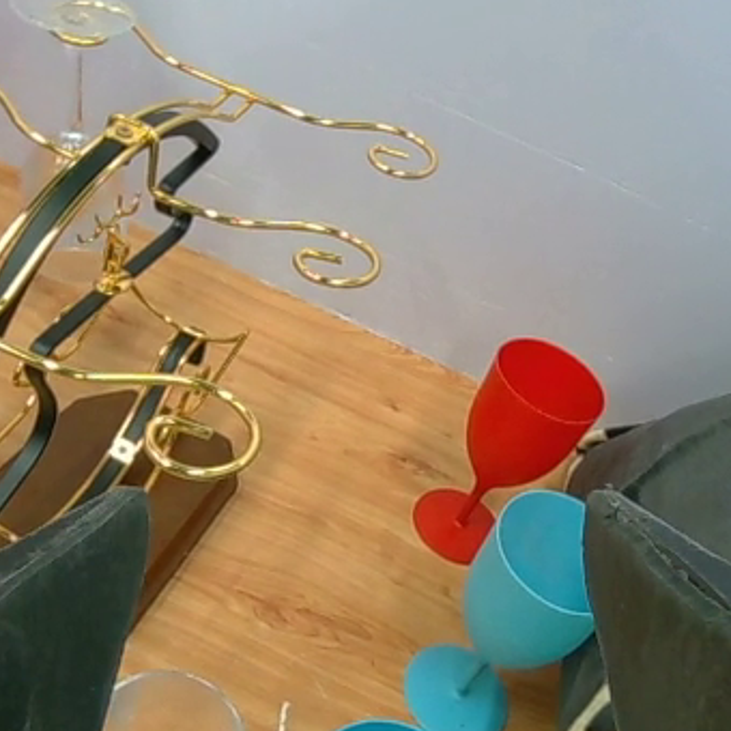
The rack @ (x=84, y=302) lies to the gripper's left.
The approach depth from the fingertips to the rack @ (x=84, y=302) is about 9.2 inches.
